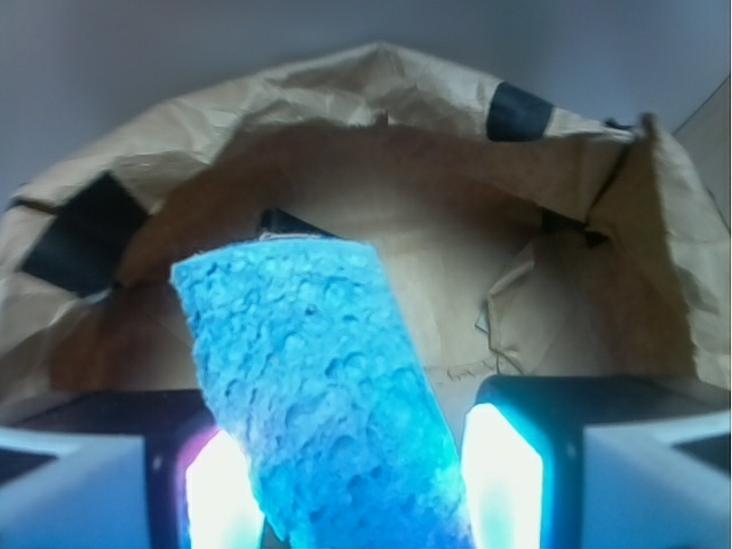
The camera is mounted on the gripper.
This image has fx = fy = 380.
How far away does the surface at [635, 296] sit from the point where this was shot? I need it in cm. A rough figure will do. about 19 centimeters
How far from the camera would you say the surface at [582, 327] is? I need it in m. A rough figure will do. about 0.20 meters
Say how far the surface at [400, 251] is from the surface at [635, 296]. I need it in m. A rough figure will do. about 0.12 meters
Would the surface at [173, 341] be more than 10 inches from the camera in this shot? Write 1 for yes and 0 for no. 0
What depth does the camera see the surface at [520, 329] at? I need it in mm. about 200 millimeters
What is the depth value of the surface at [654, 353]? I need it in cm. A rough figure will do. about 18 centimeters
